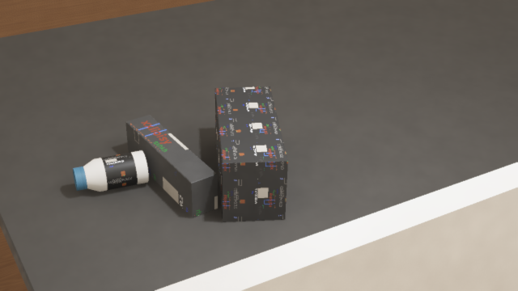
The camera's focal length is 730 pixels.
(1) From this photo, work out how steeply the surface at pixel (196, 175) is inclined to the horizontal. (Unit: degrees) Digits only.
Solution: 0
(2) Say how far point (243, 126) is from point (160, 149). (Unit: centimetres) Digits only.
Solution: 11.4
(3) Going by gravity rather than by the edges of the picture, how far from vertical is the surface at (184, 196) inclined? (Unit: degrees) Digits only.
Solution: 0
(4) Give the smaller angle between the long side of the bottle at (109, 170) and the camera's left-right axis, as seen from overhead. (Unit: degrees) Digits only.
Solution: 22
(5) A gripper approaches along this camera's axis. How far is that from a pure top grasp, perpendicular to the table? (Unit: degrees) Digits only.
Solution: 59
